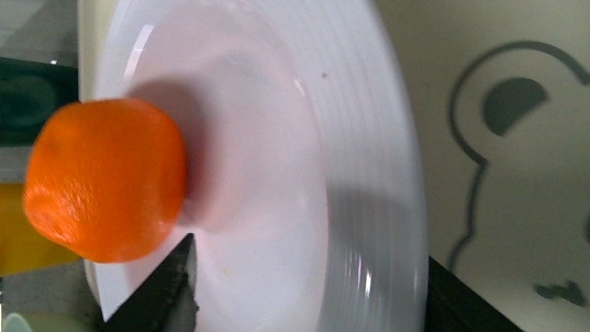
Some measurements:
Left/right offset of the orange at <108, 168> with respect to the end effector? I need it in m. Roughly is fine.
0.06 m left
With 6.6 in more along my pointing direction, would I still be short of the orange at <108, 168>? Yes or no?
no
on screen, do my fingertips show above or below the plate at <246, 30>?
below
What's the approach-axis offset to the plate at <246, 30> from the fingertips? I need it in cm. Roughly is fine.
about 9 cm
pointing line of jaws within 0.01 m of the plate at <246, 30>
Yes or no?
no
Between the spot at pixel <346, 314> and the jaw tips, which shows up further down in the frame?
the spot at pixel <346, 314>
